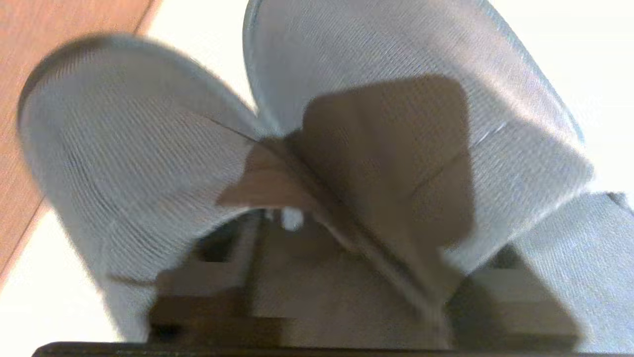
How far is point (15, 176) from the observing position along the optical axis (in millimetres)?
175

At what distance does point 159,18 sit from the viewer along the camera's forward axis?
0.17 meters

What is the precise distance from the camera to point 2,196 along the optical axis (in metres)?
0.18

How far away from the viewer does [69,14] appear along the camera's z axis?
166 millimetres

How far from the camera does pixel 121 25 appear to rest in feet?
0.56

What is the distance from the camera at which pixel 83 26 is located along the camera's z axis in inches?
6.62
